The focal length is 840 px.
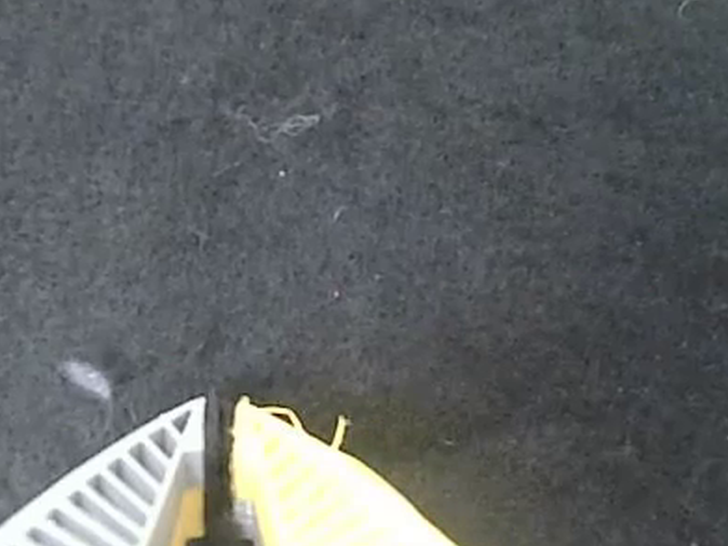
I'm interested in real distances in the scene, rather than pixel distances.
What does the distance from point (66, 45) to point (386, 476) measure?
0.089 meters

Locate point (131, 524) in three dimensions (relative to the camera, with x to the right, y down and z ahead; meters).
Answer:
(-0.026, 0.028, 0.094)

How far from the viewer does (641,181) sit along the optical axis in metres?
0.150

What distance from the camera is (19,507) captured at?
132 mm

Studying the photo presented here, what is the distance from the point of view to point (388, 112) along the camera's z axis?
5.66 inches

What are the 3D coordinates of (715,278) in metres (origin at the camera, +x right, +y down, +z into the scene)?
(0.058, 0.001, 0.151)

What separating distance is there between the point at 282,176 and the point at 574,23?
5.7 cm

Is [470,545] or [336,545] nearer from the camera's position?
[336,545]

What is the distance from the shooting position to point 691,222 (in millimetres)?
151

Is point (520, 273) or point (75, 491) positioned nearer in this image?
point (75, 491)

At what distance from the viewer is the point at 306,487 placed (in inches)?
4.08

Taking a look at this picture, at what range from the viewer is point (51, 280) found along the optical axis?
0.134 meters

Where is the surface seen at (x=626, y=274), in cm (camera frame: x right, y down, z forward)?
(4.3, 0.0, 14.9)

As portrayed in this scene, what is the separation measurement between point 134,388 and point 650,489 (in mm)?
86

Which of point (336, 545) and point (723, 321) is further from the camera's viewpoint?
point (723, 321)

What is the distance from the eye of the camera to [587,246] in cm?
14.8

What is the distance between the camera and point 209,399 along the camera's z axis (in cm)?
13.7

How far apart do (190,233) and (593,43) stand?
7.6 centimetres

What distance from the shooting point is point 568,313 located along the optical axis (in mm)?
147

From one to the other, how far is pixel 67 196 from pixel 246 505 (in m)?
0.060

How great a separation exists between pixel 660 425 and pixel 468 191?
5.0cm
